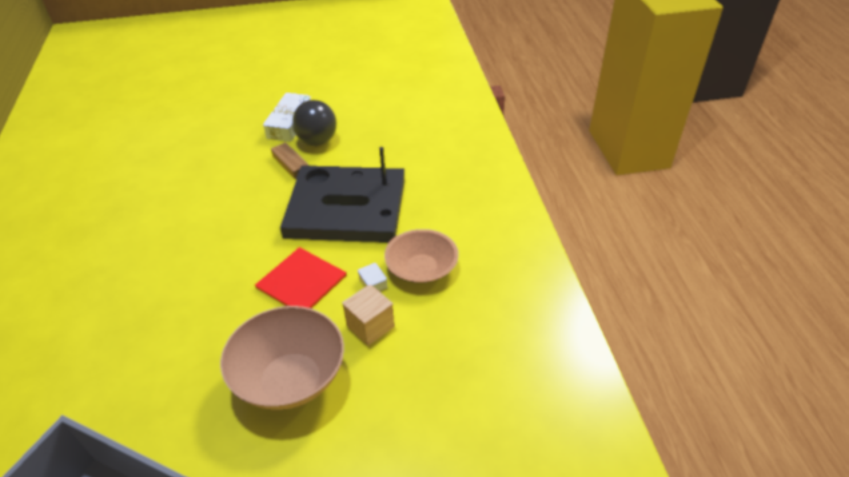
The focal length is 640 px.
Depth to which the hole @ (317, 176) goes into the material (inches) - 0.5 inches
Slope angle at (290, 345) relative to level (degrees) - 46°
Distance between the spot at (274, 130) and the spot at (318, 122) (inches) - 3.5 inches
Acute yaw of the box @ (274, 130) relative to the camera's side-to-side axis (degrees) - 76°
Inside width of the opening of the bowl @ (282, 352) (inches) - 4.7 inches
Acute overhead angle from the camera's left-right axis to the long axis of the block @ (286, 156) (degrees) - 54°
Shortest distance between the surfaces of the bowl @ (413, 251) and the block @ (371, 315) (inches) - 1.6 inches
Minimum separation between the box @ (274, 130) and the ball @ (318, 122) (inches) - 0.3 inches
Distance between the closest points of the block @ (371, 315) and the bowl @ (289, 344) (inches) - 1.1 inches
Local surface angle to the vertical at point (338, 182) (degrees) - 90°
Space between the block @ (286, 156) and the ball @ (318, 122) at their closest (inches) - 0.7 inches
